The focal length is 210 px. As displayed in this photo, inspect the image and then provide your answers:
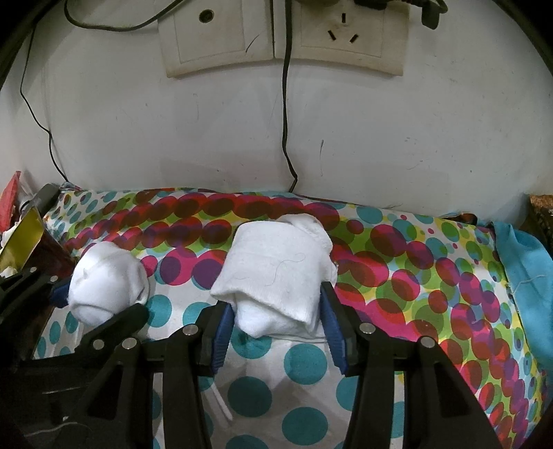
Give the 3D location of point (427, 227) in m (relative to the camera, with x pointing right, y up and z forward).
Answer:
(0.137, 0.007, 0.158)

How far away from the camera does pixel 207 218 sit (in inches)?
6.91

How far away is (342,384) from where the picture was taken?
3.57 inches

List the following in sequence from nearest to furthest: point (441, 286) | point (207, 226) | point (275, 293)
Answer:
point (275, 293) → point (441, 286) → point (207, 226)

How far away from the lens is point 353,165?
0.517 feet

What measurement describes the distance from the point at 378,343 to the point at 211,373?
63mm

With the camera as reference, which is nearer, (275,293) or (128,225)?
(275,293)

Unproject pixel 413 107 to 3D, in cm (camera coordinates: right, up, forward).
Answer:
(9.7, 9.0, 10.6)

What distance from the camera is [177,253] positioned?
0.153m

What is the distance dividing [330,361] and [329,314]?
0.037 metres

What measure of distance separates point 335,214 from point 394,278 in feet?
0.234

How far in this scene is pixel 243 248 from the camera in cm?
10.5

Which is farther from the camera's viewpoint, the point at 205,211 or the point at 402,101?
the point at 205,211

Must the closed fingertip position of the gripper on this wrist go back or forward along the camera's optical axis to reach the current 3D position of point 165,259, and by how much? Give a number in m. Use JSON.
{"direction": "forward", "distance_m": 0.020}

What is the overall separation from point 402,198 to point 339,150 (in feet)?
0.252

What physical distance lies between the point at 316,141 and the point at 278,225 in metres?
0.083

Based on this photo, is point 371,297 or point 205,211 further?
point 205,211

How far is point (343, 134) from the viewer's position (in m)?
0.139

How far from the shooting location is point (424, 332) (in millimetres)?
102

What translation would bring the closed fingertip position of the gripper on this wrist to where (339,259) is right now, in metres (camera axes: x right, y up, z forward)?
(0.043, 0.019, 0.014)

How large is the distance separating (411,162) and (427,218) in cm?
6.0

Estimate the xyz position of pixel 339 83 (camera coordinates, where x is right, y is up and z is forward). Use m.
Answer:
(0.042, 0.100, 0.109)

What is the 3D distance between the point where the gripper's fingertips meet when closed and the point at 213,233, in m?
0.072

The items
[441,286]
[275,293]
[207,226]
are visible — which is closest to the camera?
[275,293]

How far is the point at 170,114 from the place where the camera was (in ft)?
0.472

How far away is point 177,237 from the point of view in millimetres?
164

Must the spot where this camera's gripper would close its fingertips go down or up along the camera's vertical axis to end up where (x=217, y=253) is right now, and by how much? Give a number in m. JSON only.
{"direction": "up", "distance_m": 0.023}
